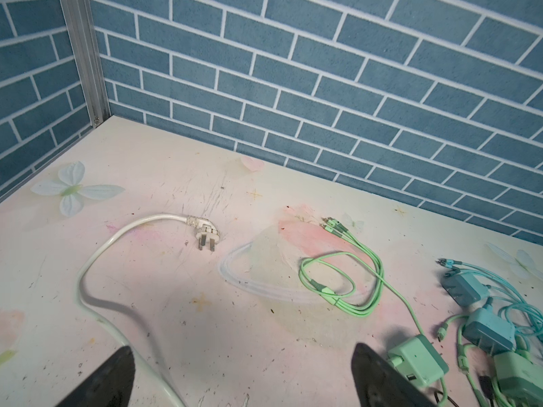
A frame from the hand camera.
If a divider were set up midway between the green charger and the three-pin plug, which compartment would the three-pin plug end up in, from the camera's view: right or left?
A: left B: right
A
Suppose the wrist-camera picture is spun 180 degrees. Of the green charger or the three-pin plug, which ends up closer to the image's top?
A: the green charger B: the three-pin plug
A
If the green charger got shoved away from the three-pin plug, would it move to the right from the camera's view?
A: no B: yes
B
